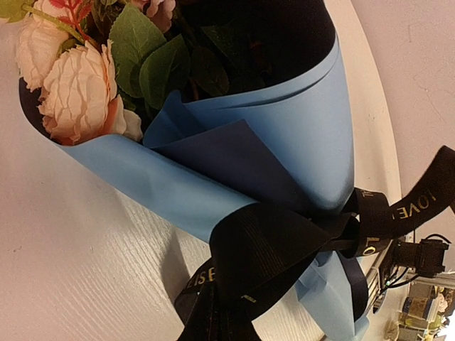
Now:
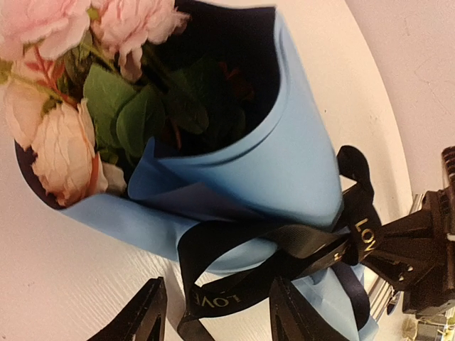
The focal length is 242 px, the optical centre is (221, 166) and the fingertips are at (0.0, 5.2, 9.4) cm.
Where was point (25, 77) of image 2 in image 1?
[47, 13]
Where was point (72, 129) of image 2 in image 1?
[94, 66]
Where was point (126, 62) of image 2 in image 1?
[156, 12]
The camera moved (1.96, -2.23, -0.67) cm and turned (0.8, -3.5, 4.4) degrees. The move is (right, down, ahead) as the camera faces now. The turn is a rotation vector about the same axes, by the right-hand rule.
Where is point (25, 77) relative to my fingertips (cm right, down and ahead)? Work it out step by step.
In image 1: (47, 13)
Lens distortion: too large to triangulate
Depth by eye: about 10.3 cm
Right of the camera: about -11.5 cm
Down from the camera: about -5.2 cm
Offset = (right, down, depth) - fingertips = (-11.5, -5.2, 10.3) - (0.0, 5.2, 9.4) = (-11.5, -10.4, 0.9) cm
Would closing now pinch that exact spot? no
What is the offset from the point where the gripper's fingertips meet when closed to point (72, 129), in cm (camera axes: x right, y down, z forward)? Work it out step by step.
In image 1: (94, 66)
Lens distortion: too large to triangulate
Depth by eye: about 10.9 cm
Right of the camera: about -7.7 cm
Down from the camera: about -1.9 cm
Offset = (right, down, depth) - fingertips = (-7.7, -1.9, 10.9) - (0.0, 5.2, 9.4) = (-7.7, -7.1, 1.5) cm
Would closing now pinch that exact spot? no
